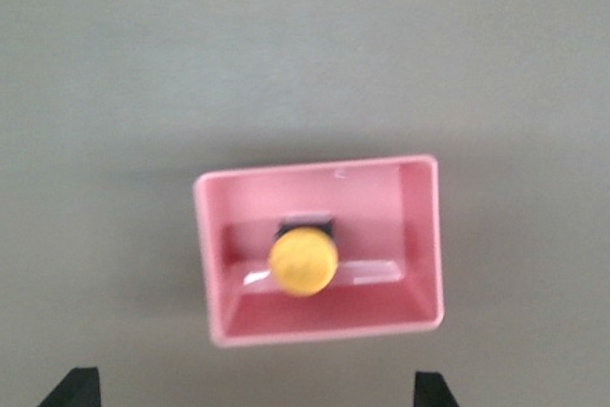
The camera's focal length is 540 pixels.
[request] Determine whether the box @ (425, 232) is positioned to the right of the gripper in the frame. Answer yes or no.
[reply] yes
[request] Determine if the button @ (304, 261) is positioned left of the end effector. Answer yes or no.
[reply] no
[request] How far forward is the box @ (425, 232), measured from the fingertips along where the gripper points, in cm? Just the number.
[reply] 19.0
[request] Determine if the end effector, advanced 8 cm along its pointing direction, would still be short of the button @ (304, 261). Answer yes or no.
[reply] yes
